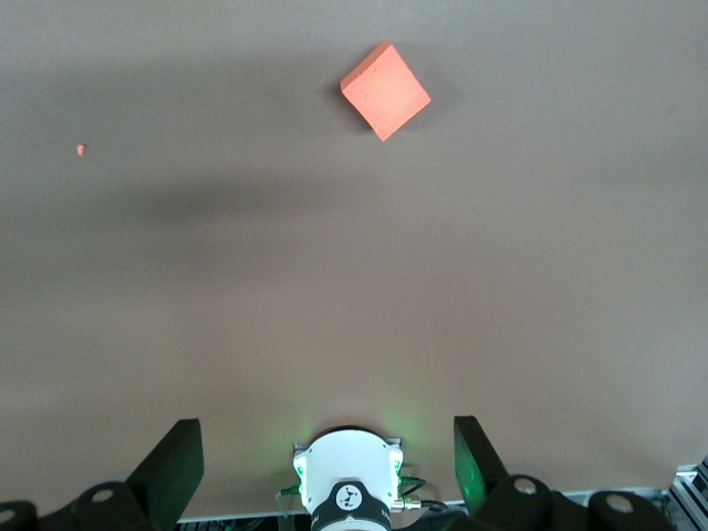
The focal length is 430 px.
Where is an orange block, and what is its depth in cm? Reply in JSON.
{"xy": [382, 87], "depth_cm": 39.0}
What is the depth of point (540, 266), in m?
0.565
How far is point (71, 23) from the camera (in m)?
0.399
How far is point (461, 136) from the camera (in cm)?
47.3
